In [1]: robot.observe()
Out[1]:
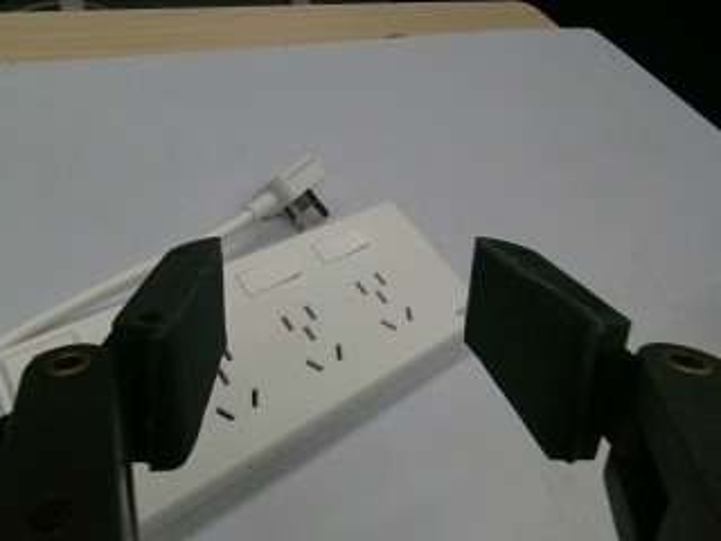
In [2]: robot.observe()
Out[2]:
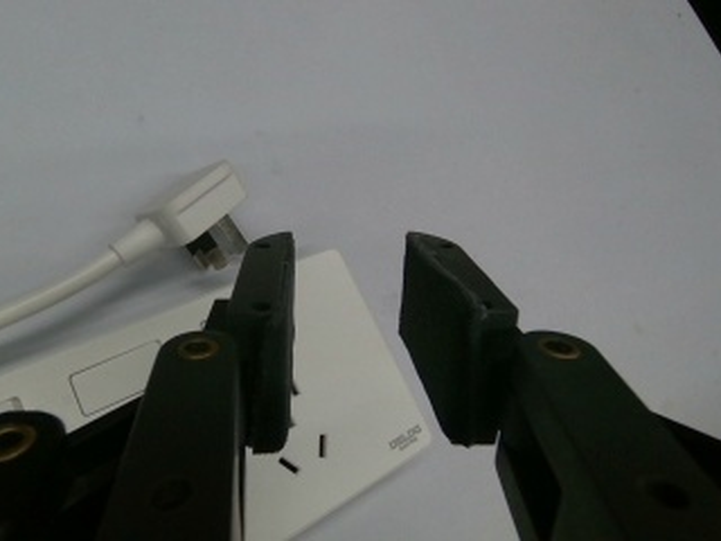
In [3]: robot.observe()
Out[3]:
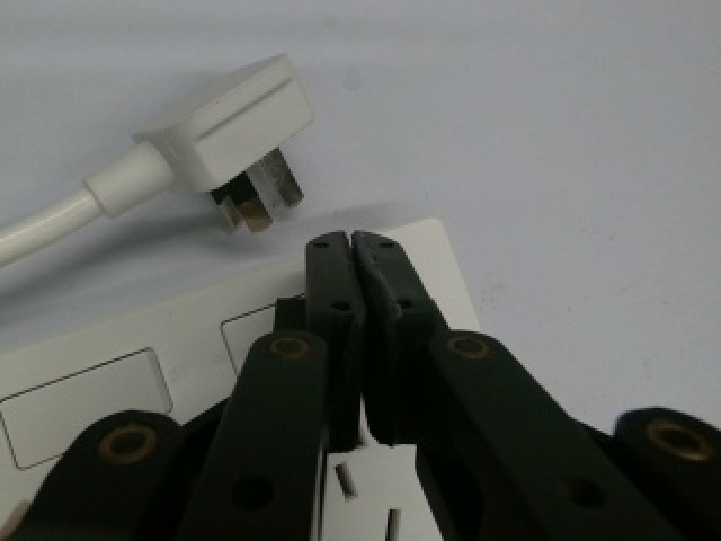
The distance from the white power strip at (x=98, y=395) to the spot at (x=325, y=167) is 8.7 cm.
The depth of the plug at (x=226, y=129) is 10.1 cm.
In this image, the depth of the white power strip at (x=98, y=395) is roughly 9.1 cm.
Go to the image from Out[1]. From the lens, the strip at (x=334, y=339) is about 22.3 cm away.
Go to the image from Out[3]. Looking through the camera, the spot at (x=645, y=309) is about 18.2 cm away.
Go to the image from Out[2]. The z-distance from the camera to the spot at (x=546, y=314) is 25.9 cm.
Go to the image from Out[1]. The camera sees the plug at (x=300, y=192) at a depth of 26.3 cm.
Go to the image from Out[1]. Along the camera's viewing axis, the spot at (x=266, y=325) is 21.7 cm out.
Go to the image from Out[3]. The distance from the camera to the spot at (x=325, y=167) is 14.4 cm.
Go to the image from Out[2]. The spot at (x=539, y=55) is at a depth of 33.4 cm.
